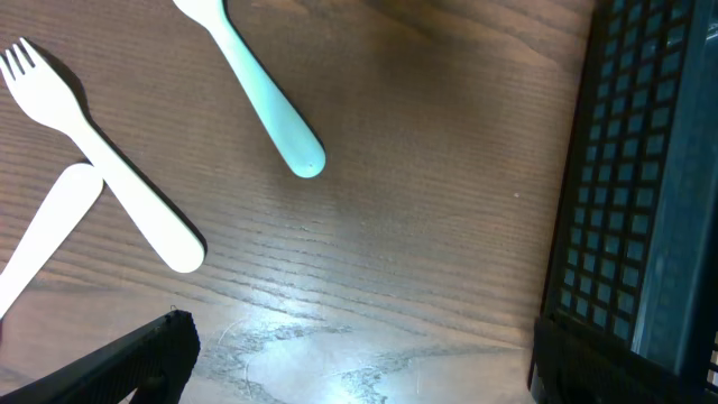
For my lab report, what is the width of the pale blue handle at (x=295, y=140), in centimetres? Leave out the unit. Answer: 1.8
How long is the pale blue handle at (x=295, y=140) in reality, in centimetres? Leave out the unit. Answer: 10.2
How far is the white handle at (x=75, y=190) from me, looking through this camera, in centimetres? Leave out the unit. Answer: 20.7
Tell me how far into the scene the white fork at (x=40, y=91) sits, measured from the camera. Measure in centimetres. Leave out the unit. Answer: 19.9
